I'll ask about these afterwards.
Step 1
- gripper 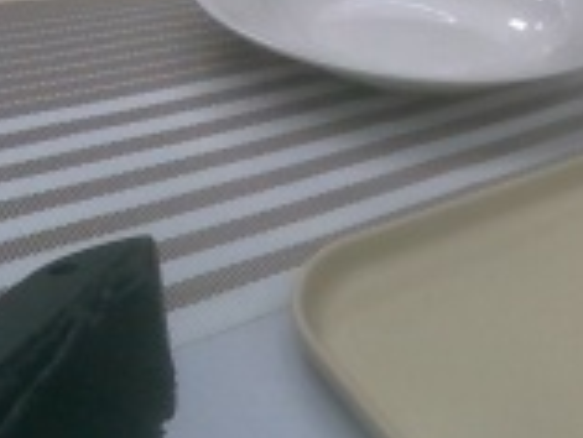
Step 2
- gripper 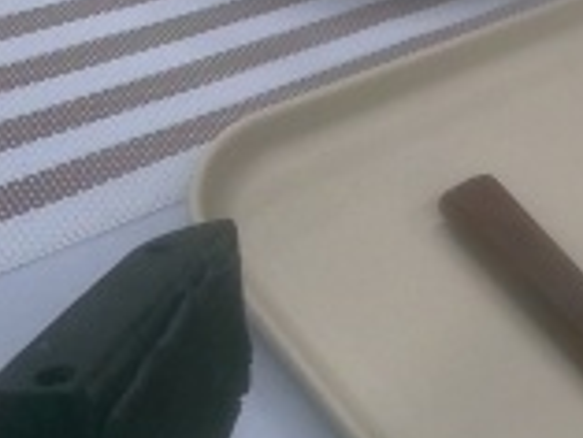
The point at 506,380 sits 17.3 cm from the camera.
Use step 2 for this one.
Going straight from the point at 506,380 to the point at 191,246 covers 10.4 cm.
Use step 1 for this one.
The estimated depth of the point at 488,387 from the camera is 21.9 cm.
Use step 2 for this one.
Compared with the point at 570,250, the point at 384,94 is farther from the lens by 3.1 cm.
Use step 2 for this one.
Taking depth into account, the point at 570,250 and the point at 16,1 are 18.2 cm apart.
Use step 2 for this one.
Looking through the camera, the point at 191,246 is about 9.3 cm away.
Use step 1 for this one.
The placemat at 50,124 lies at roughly 33.9 cm from the camera.
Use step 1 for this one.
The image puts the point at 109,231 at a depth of 28.3 cm.
